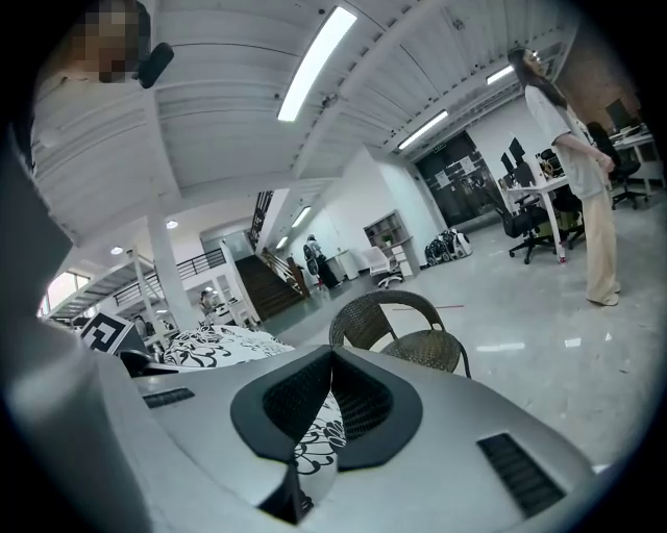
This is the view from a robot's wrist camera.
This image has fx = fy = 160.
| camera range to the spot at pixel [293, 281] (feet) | 15.5 |
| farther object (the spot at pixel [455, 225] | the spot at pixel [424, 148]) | spot at pixel [455, 225] |
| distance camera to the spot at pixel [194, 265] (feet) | 18.4 |
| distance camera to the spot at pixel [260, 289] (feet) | 14.8 |
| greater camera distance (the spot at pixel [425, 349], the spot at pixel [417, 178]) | spot at pixel [417, 178] |
